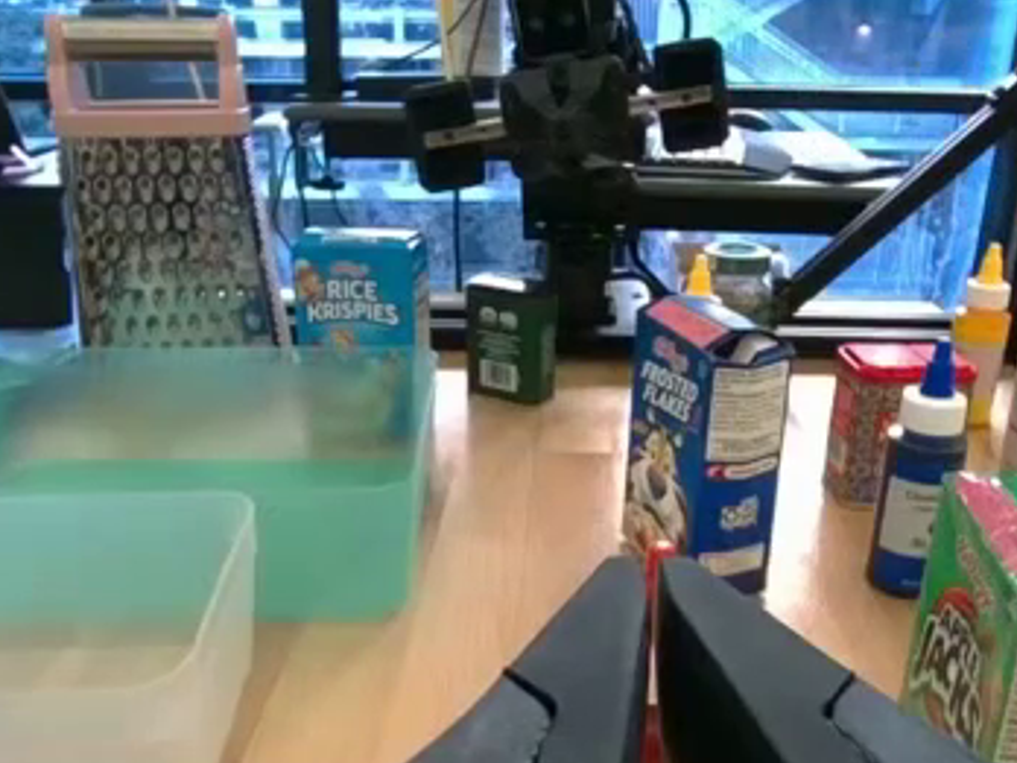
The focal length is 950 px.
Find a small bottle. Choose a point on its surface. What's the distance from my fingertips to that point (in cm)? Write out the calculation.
Where the fingertips would meet: at (643, 598), depth: about 11.0 cm
Small bottle: at (927, 451), depth: about 41.3 cm
Forward = object depth - fingertip depth = 41.3 - 11.0 = 30.3 cm
Right of the fingertips: about 15.3 cm
Down from the fingertips: about -1.1 cm
Total distance = sqrt(forward^2 + right^2 + down^2) = sqrt(30.3^2 + 15.3^2 + (-1.1)^2) = 34.0 cm
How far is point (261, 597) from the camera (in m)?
0.406
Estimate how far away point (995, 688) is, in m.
0.238
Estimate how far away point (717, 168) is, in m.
1.170
